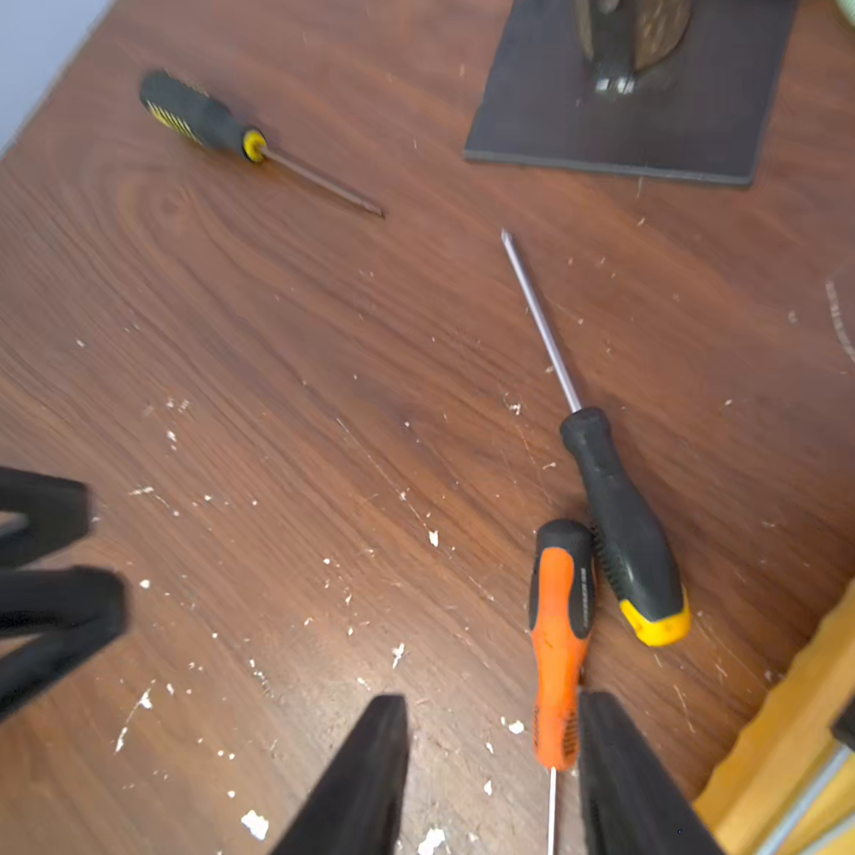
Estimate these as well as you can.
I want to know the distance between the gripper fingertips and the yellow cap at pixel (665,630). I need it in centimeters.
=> About 10.5 cm
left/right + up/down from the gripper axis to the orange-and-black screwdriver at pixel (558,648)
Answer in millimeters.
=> Right 32 mm, then down 58 mm
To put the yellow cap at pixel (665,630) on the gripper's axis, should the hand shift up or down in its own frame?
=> Down
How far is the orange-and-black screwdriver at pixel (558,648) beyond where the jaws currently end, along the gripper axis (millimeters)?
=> About 70 mm
